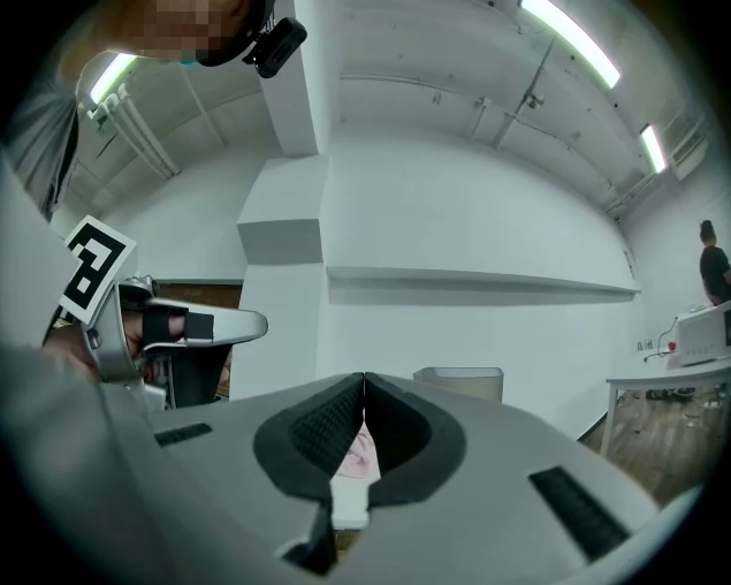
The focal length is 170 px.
sensor-to-point (423, 387) distance: 86 mm
depth at point (404, 358): 848 mm
depth of point (347, 194): 956 mm
Distance (point (246, 324), point (289, 219)): 676 mm
point (457, 346) depth estimate: 871 mm
point (289, 219) depth: 674 mm
